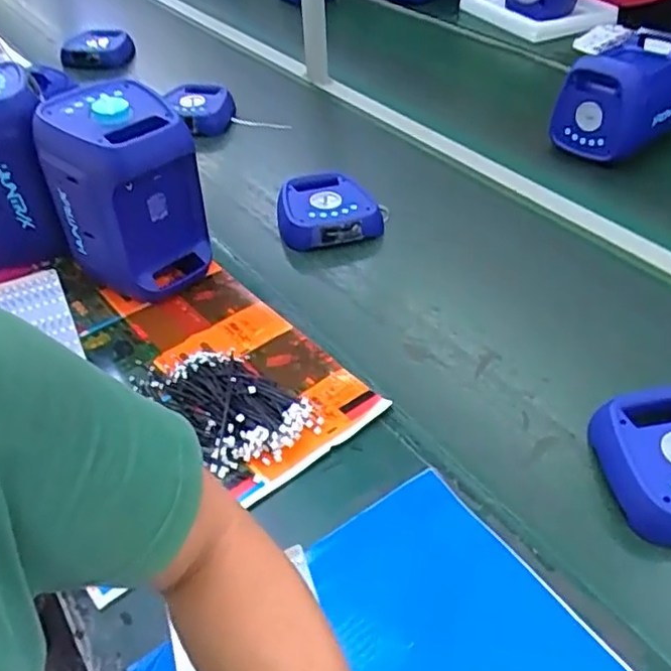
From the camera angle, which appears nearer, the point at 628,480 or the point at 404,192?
the point at 628,480

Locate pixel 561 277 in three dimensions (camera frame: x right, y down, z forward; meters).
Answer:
(0.361, -0.092, 1.023)

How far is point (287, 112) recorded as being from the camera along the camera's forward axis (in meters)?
1.319

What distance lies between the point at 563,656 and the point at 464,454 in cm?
21.9

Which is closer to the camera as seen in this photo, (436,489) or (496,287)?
(436,489)

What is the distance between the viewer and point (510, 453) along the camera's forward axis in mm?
707

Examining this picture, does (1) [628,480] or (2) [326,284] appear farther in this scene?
(2) [326,284]

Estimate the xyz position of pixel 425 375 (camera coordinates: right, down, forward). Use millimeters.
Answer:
(112, 49, 799)

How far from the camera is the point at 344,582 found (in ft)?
1.926

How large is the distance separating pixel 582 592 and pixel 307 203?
65.5cm

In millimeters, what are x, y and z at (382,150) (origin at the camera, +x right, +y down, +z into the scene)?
(89, -350, 1221)

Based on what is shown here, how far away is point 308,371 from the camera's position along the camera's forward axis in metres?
0.789

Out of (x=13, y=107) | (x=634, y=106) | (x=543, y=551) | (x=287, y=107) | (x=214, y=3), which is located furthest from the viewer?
(x=214, y=3)

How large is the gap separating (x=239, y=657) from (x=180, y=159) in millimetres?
588

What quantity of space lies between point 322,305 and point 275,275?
10.8 cm

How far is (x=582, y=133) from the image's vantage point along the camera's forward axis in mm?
1089

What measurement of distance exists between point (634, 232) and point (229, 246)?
0.618 meters

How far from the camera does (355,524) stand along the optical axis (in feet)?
2.069

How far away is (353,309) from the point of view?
2.906ft

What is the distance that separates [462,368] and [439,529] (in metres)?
0.238

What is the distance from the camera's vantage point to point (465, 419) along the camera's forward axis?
2.426 ft

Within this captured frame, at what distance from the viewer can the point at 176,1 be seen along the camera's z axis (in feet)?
4.917

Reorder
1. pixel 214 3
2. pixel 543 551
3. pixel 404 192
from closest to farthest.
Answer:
pixel 543 551, pixel 404 192, pixel 214 3
